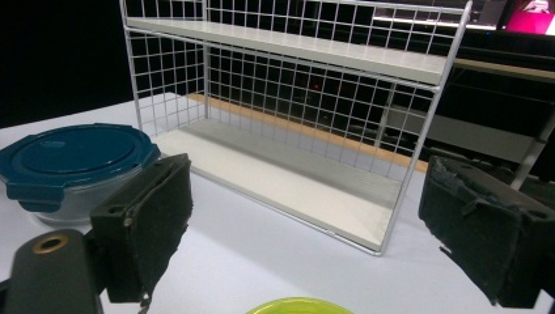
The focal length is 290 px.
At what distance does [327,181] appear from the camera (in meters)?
0.412

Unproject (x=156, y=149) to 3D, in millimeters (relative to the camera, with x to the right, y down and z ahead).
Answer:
(-144, -8, 340)

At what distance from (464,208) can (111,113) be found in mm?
673

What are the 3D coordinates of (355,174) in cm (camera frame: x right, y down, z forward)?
(12.0, 2.7, 43.5)

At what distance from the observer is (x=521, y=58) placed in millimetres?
1328

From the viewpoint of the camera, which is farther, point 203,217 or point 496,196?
point 203,217

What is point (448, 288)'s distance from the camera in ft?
0.922

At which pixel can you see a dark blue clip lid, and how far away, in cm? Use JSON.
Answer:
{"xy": [72, 153], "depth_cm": 31.1}

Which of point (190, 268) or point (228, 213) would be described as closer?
point (190, 268)

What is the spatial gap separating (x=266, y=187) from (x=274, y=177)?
3.0 cm

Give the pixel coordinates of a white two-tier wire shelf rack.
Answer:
(295, 85)

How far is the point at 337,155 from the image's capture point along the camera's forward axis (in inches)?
20.01

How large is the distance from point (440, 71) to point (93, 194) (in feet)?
1.102

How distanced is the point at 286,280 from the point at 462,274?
0.623 ft

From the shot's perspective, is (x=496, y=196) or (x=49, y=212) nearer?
(x=496, y=196)

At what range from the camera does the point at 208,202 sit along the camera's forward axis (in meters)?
0.367

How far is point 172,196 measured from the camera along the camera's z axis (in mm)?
83

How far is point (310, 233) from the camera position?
0.333 m

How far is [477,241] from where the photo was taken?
6.6 cm
